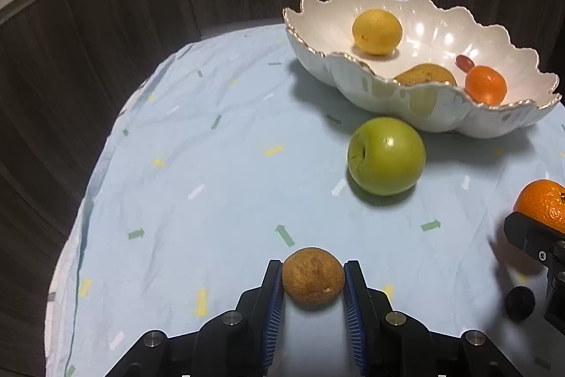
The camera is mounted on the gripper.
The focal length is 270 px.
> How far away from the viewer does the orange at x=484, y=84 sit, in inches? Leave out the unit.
8
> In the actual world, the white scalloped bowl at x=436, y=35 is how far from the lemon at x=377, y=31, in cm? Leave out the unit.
12
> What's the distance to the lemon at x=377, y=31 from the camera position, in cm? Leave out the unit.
23
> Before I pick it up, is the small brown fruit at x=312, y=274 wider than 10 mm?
Yes
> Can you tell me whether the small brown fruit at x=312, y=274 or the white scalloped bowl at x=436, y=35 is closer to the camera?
small brown fruit
